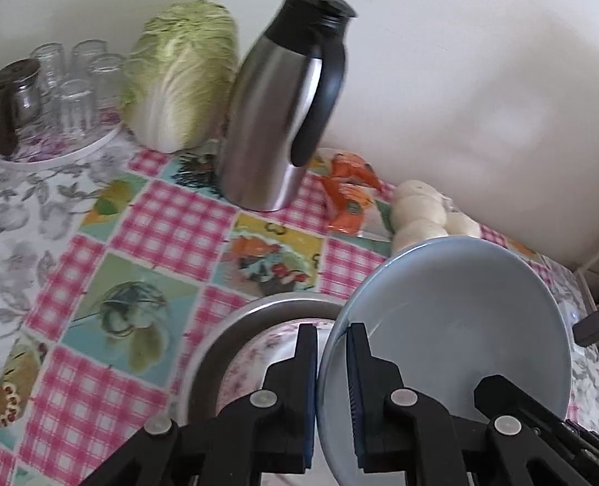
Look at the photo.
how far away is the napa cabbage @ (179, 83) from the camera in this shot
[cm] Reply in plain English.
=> The distance from the camera to the napa cabbage @ (179, 83) is 34.1 centimetres.
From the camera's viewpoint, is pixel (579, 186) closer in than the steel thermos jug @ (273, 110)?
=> No
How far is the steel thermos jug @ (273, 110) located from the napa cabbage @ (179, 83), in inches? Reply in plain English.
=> The direct distance between the steel thermos jug @ (273, 110) and the napa cabbage @ (179, 83) works out to 4.7 inches.
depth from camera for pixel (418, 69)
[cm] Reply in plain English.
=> The camera is separated from pixel (418, 69) by 45.2 centimetres.
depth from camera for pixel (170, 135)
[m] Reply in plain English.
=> The estimated depth of pixel (170, 135) from the camera is 0.398 metres.
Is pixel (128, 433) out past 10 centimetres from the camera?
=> Yes
